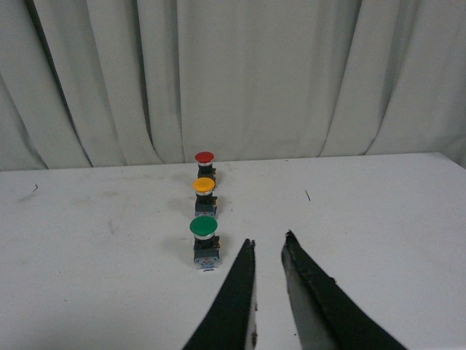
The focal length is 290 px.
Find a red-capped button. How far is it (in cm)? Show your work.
Location: (202, 157)
Edges: (195, 157), (213, 157)
Span in pixels = 213 - 195 = 18 px
Actual span ≈ 3.6 cm
Depth = focal length * actual span / span in pixels = 290 * 3.6 / 18 = 58.0 cm
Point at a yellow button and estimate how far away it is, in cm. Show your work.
Location: (204, 184)
Edges: (193, 184), (214, 184)
Span in pixels = 214 - 193 = 21 px
Actual span ≈ 3.6 cm
Depth = focal length * actual span / span in pixels = 290 * 3.6 / 21 = 49.7 cm
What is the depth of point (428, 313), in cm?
36.0
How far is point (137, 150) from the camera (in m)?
0.680
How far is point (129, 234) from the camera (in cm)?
49.8
